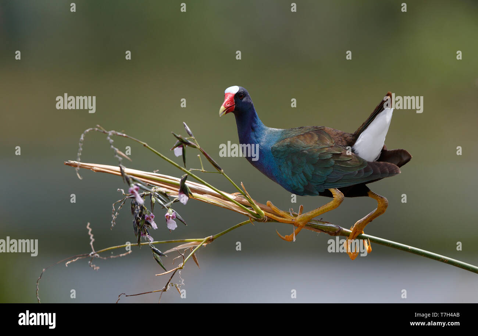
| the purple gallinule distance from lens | 31.2 in |
